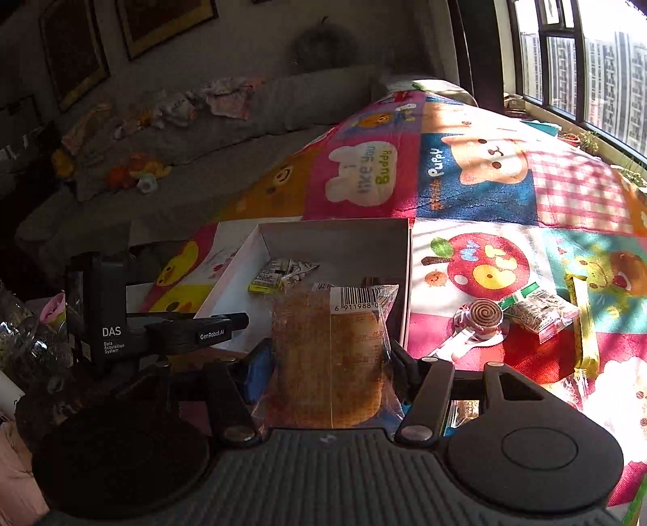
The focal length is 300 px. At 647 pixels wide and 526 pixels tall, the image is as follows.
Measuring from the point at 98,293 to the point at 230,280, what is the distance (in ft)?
0.586

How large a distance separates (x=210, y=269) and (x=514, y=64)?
430.7cm

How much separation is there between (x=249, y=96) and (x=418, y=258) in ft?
4.464

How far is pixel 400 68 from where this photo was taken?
3.967 ft

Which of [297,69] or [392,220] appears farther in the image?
[297,69]

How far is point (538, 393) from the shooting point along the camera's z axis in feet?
0.212

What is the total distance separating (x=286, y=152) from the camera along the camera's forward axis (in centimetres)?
109.3

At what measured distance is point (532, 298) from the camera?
0.898 ft

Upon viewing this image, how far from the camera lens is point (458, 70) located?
0.913 m

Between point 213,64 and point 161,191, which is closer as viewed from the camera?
point 161,191

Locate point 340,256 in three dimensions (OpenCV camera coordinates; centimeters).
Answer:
(1.4, -2.2, 38.0)

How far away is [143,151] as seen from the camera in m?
1.463

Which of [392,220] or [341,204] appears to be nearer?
[392,220]

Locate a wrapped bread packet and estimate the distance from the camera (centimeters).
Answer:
(331,356), 11.8 centimeters

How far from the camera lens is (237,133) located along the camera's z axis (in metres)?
1.399

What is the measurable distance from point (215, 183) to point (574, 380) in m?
1.171

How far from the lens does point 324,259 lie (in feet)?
1.273

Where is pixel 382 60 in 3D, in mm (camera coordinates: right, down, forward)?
(274, -1103, 1262)
